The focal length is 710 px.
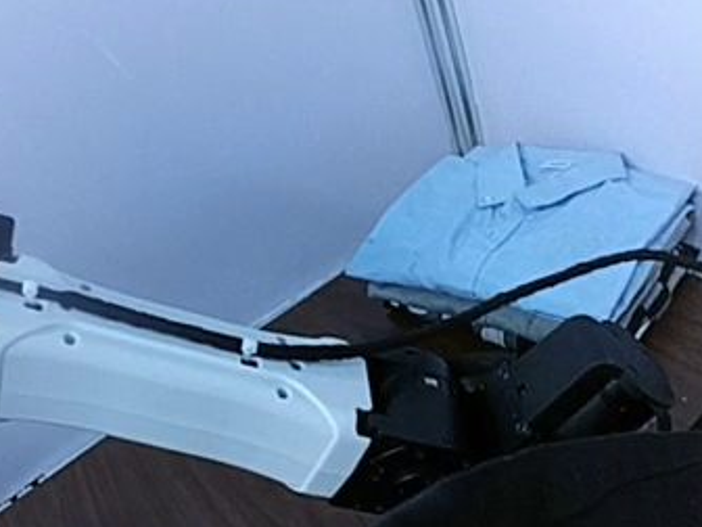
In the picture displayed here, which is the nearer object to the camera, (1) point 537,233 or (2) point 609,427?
(2) point 609,427

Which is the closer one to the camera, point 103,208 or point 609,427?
point 609,427

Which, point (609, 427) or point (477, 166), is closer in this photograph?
point (609, 427)

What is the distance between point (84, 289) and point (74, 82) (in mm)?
374

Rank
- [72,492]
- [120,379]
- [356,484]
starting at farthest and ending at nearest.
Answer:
[72,492]
[356,484]
[120,379]

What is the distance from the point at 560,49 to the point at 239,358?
521 millimetres

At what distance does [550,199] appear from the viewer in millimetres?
628

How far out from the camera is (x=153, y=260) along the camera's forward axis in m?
0.710

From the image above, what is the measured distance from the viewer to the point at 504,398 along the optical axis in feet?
1.155

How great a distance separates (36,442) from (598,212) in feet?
1.948

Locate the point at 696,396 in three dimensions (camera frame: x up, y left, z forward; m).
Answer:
(-0.102, -0.282, 0.523)

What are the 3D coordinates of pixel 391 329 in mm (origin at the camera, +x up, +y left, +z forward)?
(-64, -40, 688)

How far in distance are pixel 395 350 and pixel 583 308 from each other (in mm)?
223

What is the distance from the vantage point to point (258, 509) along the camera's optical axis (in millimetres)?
559

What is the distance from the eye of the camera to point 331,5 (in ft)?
2.367

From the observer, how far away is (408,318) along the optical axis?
2.264ft

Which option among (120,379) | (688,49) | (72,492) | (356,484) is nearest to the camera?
(120,379)

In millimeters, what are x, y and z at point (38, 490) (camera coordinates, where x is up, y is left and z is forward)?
(-225, 318, 645)

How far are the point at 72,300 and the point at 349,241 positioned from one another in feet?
1.916

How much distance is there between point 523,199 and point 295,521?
13.78 inches

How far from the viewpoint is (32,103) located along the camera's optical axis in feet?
1.901

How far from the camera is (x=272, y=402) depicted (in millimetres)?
292

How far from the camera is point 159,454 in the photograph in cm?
63.9
